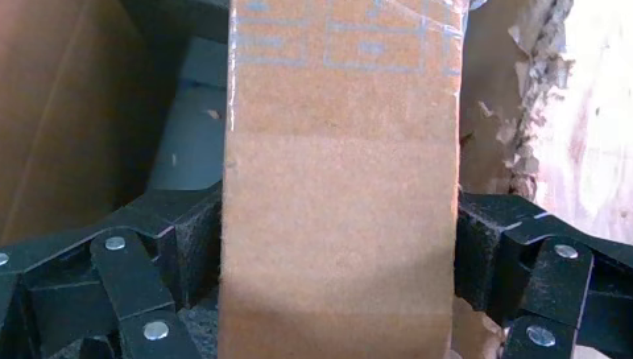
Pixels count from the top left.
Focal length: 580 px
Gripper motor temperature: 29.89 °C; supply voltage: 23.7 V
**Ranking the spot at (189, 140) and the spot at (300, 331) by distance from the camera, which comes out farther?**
the spot at (189, 140)

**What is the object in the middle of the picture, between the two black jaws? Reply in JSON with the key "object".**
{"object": "cardboard box"}

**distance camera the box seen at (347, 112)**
12.0cm

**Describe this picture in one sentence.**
A brown cardboard box with faint blue printing near its top sits between two black gripper fingers, with more brown surfaces on the left and a torn, pale surface on the right.

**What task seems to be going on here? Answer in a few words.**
Gripping a cardboard box

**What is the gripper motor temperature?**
The gripper motor temperature is 29.89 °C.

